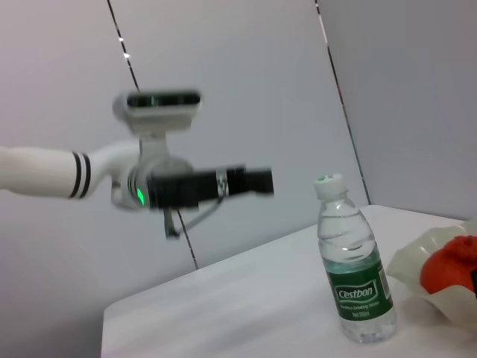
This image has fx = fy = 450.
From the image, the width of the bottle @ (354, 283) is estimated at 5.8 centimeters.
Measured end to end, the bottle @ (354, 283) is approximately 17.9 centimeters.
